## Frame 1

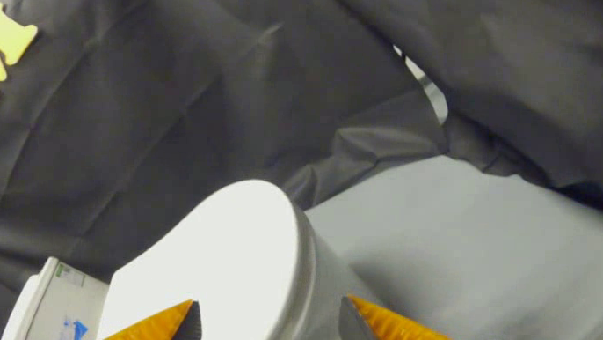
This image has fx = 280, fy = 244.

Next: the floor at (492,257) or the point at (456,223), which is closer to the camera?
The floor at (492,257)

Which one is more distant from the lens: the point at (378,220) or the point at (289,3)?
The point at (378,220)

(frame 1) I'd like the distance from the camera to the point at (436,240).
631 mm

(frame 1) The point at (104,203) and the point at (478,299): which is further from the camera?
The point at (104,203)

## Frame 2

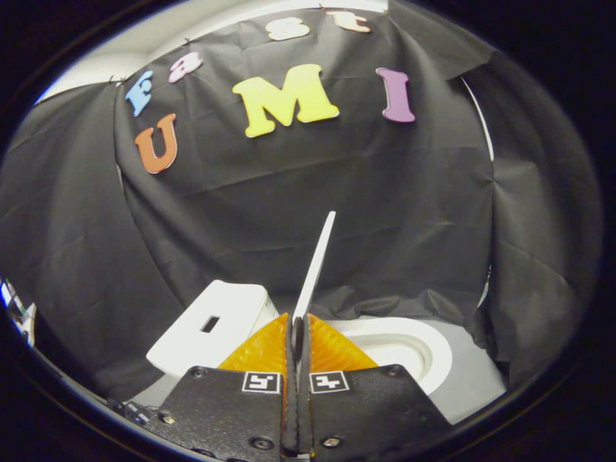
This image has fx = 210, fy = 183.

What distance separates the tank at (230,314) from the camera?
434 mm

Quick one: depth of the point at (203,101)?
700 mm

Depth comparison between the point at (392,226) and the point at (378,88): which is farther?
The point at (392,226)

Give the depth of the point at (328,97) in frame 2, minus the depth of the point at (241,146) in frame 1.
-271 mm

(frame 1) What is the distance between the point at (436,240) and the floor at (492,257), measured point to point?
169 mm

